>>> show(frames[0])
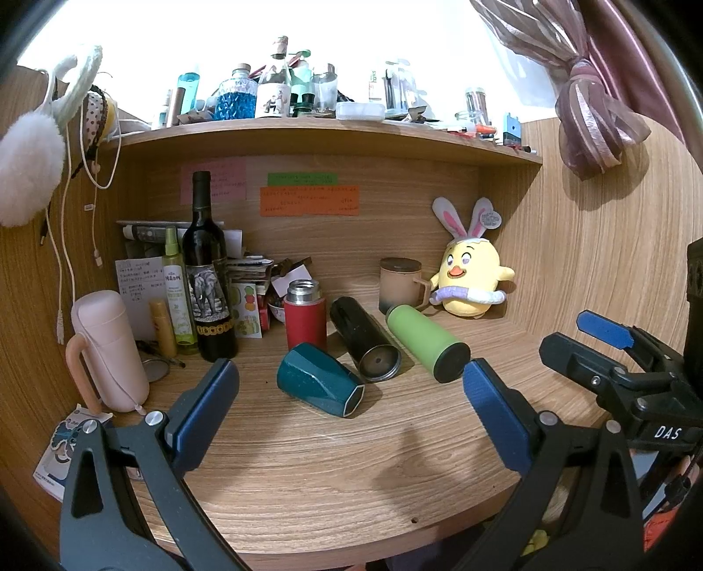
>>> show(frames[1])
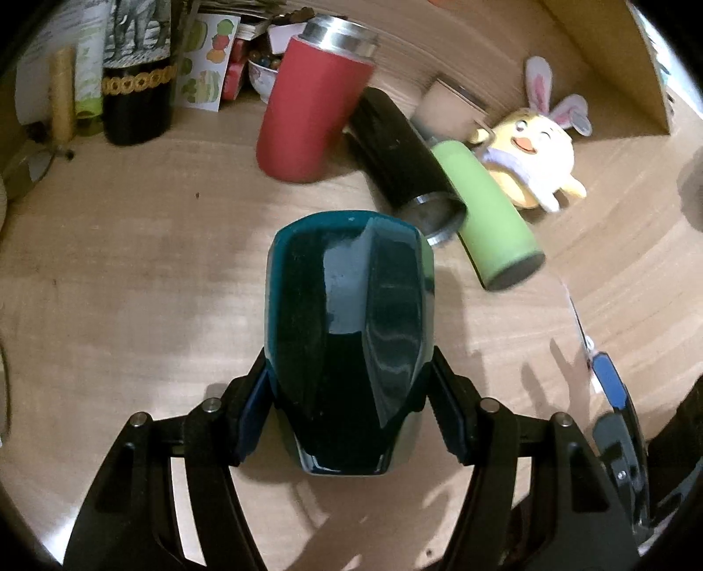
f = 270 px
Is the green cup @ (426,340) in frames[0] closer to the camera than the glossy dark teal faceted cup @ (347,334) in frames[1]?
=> no
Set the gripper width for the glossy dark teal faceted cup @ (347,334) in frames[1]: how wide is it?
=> about 2.4 inches
